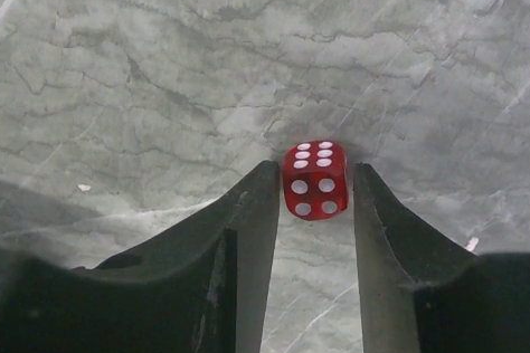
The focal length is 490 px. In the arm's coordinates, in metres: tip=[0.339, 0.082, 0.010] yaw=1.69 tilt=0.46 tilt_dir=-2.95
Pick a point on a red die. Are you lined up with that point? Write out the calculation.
Red die: at (314, 160)
Spot straight below the gripper: (313, 173)
Gap right in the image ≈ 0.001 m
Gap up in the image ≈ 0.009 m
Image right, in the arm's axes = (cos(yaw), sin(yaw)) = (cos(1.69), sin(1.69)) = (-0.119, 0.993)
Image up, in the arm's axes = (-sin(yaw), cos(yaw)) = (-0.993, -0.119)
Move = gap right × image right + gap up × image up = 0.001 × (-0.119, 0.993) + 0.009 × (-0.993, -0.119) = (-0.009, 0.000) m
Target = tip + move = (0.339, 0.082) + (-0.009, 0.000) = (0.330, 0.082) m
Distance to move = √((-0.009)² + 0.000²) = 0.009 m
Lined up (within 0.02 m)? 0.009 < 0.02, so yes
